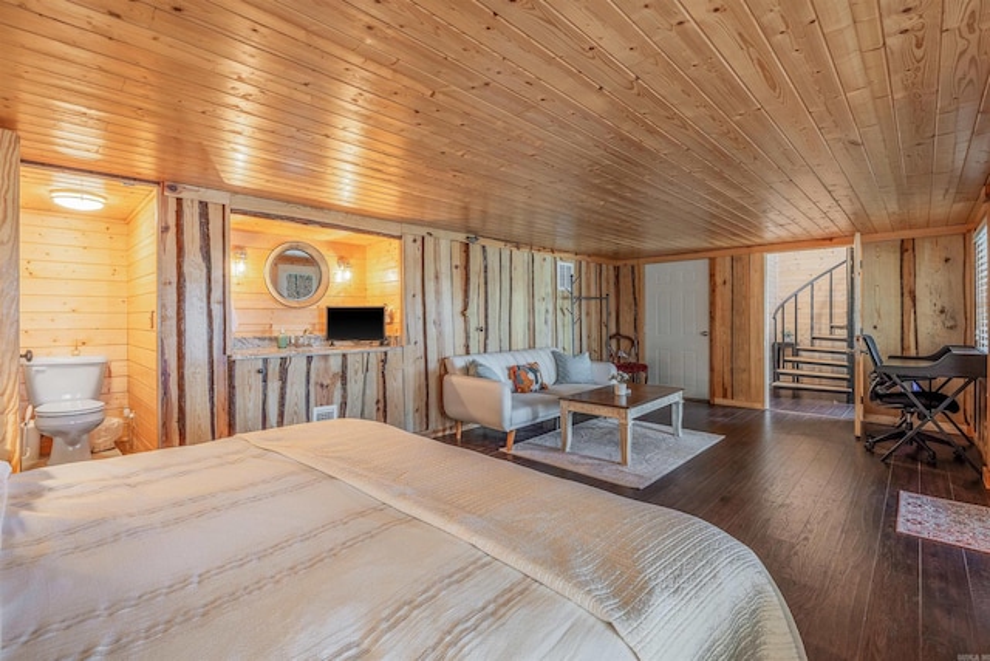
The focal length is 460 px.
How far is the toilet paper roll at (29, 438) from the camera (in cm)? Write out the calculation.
Endpoints: (32, 419), (30, 461)
Actual size ≈ 32.8 cm
Size in pixels = sqrt((32 - 30)^2 + (461 - 419)^2) = 42 px
Depth = focal length * actual size / size in pixels = 460 * 32.8 / 42 = 359.2 cm
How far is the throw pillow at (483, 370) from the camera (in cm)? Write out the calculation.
Endpoints: (467, 369), (499, 378)
Actual size ≈ 32.9 cm
Size in pixels = sqrt((499 - 467)^2 + (378 - 369)^2) = 33 px
Depth = focal length * actual size / size in pixels = 460 * 32.9 / 33 = 458.6 cm
